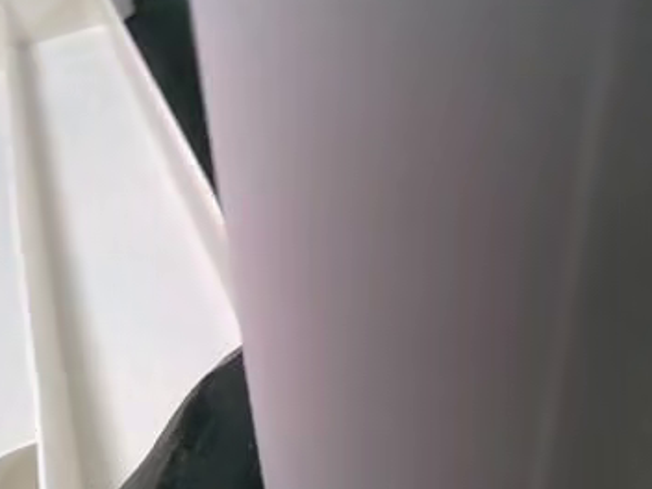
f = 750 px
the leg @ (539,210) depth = 1.8 inches
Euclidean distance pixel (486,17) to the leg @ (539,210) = 0.5 inches
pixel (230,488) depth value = 2.4 inches
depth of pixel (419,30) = 1.7 inches
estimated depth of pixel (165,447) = 2.5 inches
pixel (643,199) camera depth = 1.8 inches
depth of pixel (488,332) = 2.0 inches
